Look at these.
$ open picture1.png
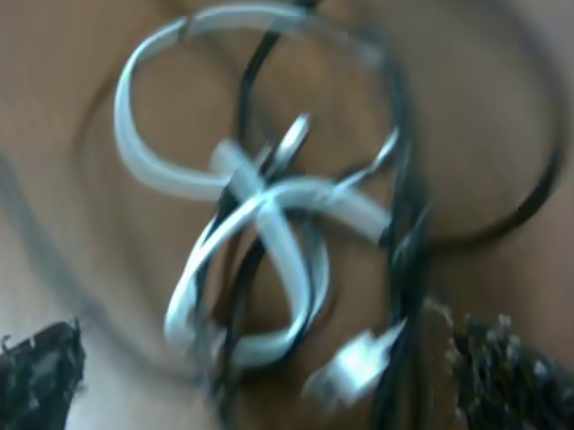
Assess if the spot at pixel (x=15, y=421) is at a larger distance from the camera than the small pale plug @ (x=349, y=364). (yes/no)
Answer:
No
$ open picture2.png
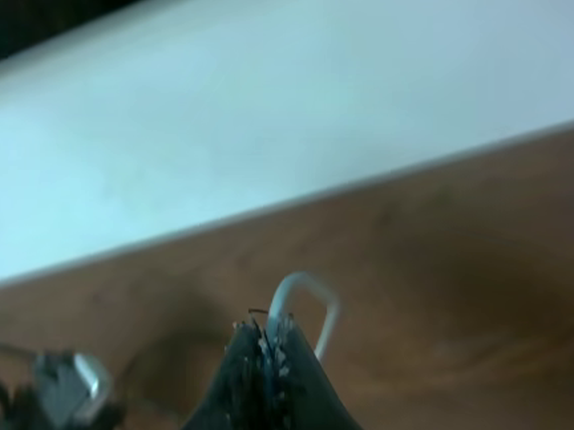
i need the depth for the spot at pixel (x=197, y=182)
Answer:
70.0 centimeters
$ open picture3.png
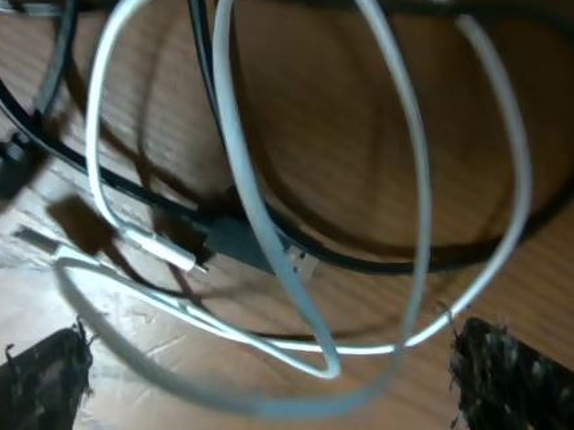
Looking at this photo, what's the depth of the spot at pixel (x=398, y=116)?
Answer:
14.2 centimeters
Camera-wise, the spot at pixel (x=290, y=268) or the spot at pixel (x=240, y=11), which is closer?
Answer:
The spot at pixel (x=240, y=11)
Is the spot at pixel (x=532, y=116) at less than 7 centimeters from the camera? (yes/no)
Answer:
No
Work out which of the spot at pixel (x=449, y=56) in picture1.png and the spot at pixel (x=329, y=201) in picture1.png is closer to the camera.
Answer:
The spot at pixel (x=329, y=201) in picture1.png
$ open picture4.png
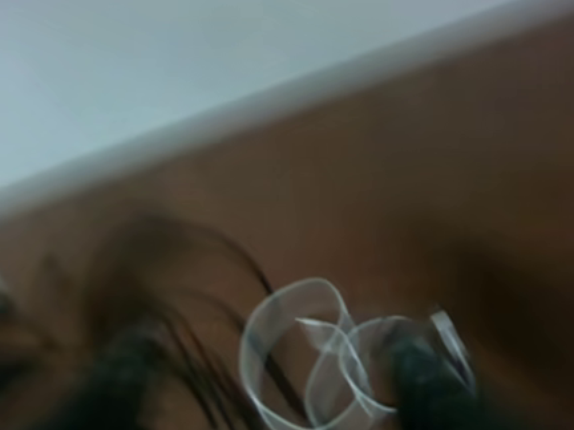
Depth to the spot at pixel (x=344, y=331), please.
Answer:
40.3 centimeters
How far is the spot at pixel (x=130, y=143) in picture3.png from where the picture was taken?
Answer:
13.6 centimeters
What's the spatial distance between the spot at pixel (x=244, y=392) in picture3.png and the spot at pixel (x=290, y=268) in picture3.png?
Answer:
5.7 centimeters
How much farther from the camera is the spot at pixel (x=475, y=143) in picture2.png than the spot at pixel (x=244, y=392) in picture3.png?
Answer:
53.0 centimeters
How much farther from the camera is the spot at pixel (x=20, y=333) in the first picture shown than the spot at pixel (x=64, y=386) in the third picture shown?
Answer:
8.7 centimeters
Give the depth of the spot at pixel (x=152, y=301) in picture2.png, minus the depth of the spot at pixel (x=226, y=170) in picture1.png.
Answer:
51.7 centimeters
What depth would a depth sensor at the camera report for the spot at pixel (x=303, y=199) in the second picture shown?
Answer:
75.5 centimeters
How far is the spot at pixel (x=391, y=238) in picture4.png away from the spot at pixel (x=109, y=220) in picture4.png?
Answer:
37.9 centimeters
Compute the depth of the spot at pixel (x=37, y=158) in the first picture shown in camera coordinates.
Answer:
19.0 centimeters
